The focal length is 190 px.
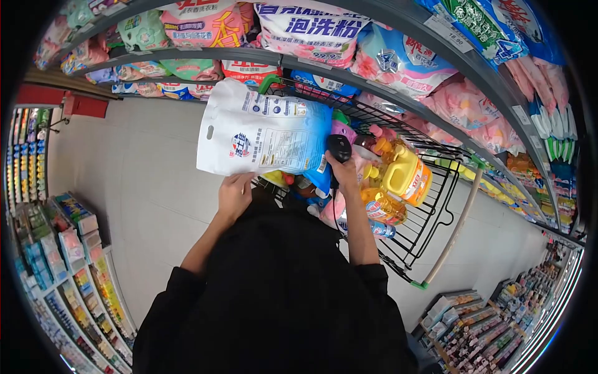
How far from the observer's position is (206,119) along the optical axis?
45.1 centimetres

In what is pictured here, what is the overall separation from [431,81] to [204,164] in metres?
0.673

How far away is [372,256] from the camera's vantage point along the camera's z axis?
1.352ft

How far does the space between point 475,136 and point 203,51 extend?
1.038 meters

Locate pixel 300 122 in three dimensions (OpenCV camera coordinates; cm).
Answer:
(0.0, -17.5, 52.7)

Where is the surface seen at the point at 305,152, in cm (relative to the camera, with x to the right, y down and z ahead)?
(1.4, -8.3, 51.1)

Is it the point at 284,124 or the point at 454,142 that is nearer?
the point at 284,124

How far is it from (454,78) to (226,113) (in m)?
0.654

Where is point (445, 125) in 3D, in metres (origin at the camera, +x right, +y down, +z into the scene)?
(0.571, -0.230, 0.571)

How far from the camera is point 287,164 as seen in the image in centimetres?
50.6

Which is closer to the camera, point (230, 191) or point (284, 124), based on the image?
point (230, 191)

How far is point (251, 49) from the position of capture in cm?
46.6

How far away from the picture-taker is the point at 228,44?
1.308 feet

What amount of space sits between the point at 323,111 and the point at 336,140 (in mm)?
132

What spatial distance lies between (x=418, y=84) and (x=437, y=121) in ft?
0.949

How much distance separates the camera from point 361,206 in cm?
45.1

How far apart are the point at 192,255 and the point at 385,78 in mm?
643

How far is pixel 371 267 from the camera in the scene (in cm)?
38.3

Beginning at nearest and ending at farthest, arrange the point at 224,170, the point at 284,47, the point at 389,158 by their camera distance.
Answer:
the point at 284,47, the point at 224,170, the point at 389,158

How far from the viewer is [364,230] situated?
0.426 m

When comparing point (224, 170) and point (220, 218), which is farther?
point (224, 170)

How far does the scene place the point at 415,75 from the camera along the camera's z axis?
0.370m

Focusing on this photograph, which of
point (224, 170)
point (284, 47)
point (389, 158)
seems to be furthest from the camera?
point (389, 158)
